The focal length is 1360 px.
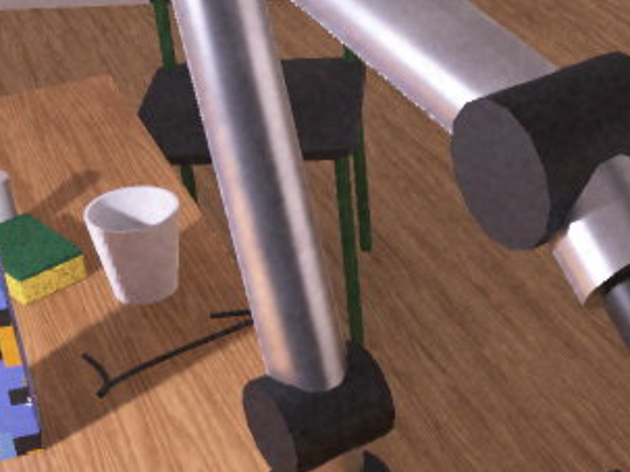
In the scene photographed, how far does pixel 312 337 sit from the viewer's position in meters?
0.887

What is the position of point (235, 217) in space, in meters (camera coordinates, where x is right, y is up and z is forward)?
(-0.050, 0.012, 0.870)

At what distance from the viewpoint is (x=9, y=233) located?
4.356ft

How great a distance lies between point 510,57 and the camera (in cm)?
63.1

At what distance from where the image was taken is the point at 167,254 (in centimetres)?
123.8

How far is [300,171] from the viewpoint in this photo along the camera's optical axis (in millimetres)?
869

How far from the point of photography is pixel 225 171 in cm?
86.0

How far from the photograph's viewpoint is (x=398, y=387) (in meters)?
2.623

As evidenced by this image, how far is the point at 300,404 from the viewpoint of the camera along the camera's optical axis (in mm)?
891

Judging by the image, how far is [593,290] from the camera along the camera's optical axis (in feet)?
1.924

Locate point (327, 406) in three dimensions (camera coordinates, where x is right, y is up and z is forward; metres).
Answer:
(0.008, -0.113, 0.897)
